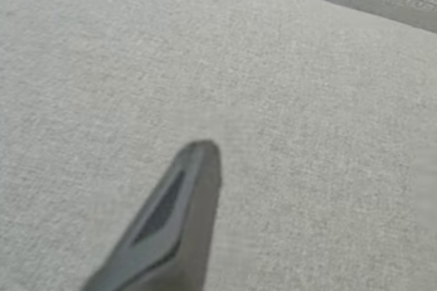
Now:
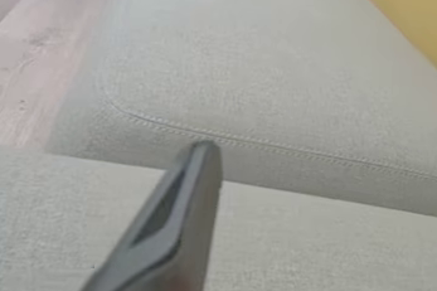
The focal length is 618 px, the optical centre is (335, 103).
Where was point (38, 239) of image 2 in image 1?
[298, 42]
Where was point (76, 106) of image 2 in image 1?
out of view
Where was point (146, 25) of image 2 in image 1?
out of view
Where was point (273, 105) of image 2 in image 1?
out of view
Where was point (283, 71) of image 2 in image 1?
out of view
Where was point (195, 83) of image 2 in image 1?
out of view
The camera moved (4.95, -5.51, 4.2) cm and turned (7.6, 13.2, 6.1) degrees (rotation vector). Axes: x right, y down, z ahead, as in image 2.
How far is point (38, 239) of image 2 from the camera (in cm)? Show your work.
In image 1: (298, 42)
Lens distortion: small
Corrected for the turn = (298, 42) rotated by (-7.6, -13.2, -6.1) degrees = (149, 136)
Disparity in x = 149 - 38 = 111 px
Pixels from centre = 149 - 335 = -186 px
Depth = (focal length * move right - pixels from centre * move ahead) / disparity = (618 * 4.95 - (-186) * 4.2) / 111 = (3059.1 - (-781.2)) / 111 = 3840.3 / 111 = 34.6 cm
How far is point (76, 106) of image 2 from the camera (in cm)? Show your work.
In image 1: out of view, so can't triangulate
Depth: about 64.1 cm
